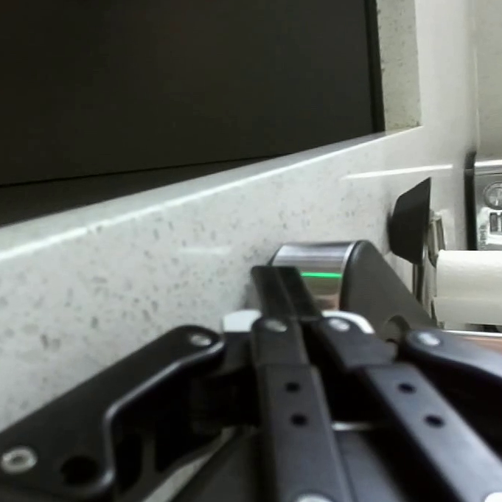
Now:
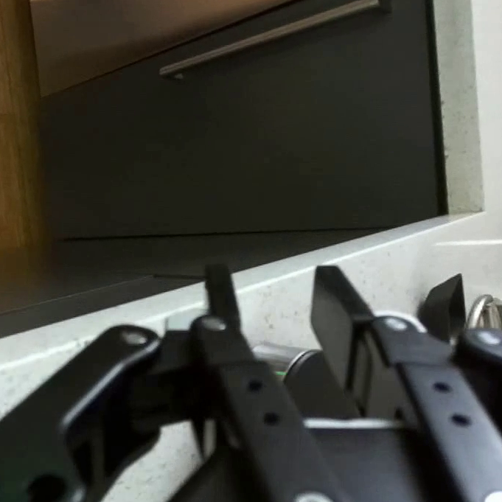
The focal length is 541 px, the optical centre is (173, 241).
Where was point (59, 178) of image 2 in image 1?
out of view
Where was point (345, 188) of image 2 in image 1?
[276, 110]
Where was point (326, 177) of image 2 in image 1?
[255, 100]
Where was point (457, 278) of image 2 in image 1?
[426, 183]
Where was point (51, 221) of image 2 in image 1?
out of view
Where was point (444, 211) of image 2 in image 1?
[379, 129]
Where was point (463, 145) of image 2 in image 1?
[400, 57]
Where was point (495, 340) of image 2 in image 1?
on the gripper
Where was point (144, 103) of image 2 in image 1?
[39, 26]
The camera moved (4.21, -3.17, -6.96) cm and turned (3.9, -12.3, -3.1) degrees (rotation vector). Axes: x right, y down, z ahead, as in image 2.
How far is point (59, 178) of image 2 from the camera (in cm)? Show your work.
In image 1: out of view, so can't triangulate
Depth by eye ≈ 107.5 cm
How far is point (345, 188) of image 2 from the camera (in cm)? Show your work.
In image 1: (276, 110)
Lens distortion: small
Corrected for the turn = (276, 110) rotated by (-3.9, 12.3, 3.1) degrees = (408, 150)
Disparity in x = 408 - 345 = 63 px
Pixels from centre = 408 - 173 = 235 px
Depth = (focal length * move right - pixels from centre * move ahead) / disparity = (541 * 4.21 - 235 * (-6.96)) / 63 = (2277.61 - (-1635.6)) / 63 = 3913.21 / 63 = 62.1 cm
